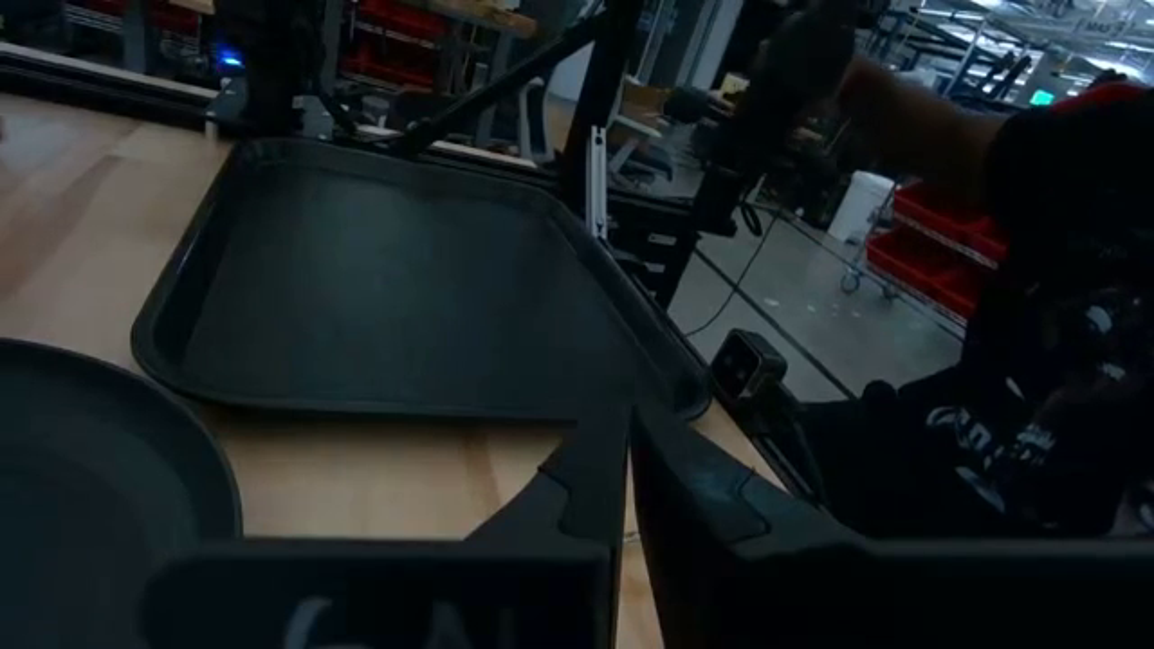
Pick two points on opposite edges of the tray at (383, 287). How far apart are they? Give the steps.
Actual size ≈ 35.4 cm
Edge pixels: (164, 268), (638, 292)
Size in the image = √((638 - 164)² + (292 - 268)²) = 475 px
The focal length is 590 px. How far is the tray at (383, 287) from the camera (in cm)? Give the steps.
Depth = focal length × actual size / size in the image = 590 × 35.4 / 475 = 44.0 cm
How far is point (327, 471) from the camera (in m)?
0.277
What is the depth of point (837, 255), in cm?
372.5
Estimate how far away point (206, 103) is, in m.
0.676
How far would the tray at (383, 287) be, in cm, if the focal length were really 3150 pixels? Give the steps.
Depth = focal length × actual size / size in the image = 3150 × 35.4 / 475 = 234.8 cm
